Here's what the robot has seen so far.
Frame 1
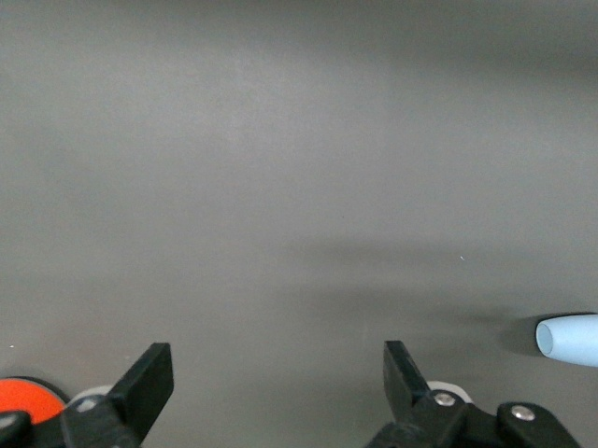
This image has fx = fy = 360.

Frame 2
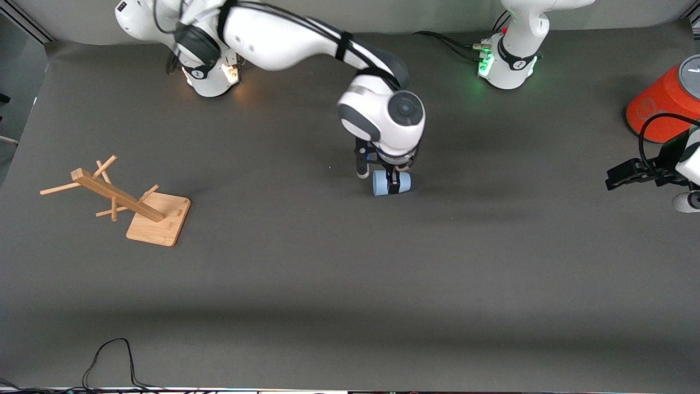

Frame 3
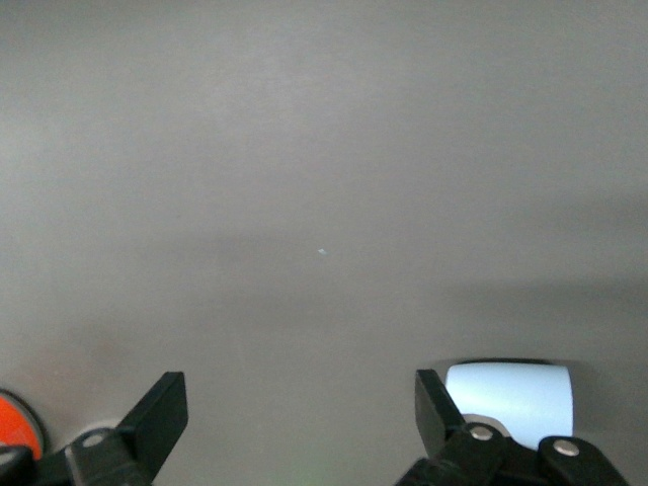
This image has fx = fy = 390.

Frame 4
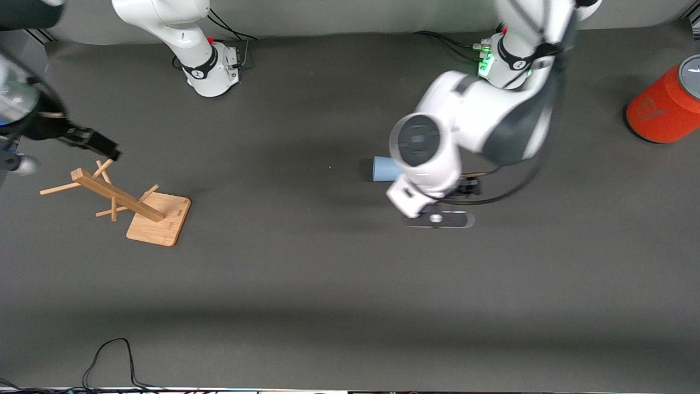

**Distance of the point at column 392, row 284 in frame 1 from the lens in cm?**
55.5 centimeters

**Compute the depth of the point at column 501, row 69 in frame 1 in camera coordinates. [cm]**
49.9 centimeters

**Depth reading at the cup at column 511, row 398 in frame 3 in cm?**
36.8 centimeters

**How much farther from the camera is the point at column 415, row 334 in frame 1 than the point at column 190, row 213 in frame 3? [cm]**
8.7 centimeters

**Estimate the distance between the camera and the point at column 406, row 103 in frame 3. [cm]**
37.1 centimeters

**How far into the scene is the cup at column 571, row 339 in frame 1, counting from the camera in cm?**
51.7 centimeters

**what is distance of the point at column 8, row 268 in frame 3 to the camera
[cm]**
62.6 centimeters

